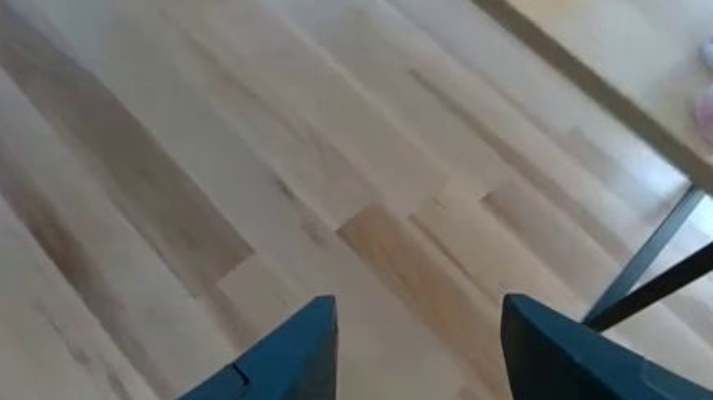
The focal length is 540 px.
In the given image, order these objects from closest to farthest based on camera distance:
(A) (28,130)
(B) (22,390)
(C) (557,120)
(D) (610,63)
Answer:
1. (D) (610,63)
2. (B) (22,390)
3. (A) (28,130)
4. (C) (557,120)

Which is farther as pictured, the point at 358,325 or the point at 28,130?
the point at 28,130

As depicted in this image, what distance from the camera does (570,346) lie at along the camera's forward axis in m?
0.08

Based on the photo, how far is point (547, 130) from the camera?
0.41m

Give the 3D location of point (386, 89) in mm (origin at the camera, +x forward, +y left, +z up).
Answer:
(398, -22, 81)

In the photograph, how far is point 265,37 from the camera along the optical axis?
405 mm

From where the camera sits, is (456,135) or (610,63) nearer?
(610,63)

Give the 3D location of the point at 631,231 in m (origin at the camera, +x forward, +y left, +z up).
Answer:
(0.370, -0.196, -0.022)

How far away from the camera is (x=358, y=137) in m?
0.37

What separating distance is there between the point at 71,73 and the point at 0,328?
0.567 ft

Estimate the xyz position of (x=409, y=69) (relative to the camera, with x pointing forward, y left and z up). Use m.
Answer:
(0.413, -0.041, 0.099)

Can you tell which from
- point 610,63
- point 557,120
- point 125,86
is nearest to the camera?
point 610,63

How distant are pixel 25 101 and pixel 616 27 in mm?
342

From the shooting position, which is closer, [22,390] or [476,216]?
[22,390]

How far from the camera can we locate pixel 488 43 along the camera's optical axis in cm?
44.5

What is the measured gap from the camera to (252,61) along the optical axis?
391 mm

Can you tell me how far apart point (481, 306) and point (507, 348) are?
0.23 m

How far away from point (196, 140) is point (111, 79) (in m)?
0.07

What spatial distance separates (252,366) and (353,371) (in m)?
0.23

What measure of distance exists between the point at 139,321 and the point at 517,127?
29.1 cm

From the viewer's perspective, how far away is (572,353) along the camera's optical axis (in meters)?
0.07

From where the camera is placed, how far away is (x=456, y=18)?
0.45 metres

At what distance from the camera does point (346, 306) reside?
0.31 metres
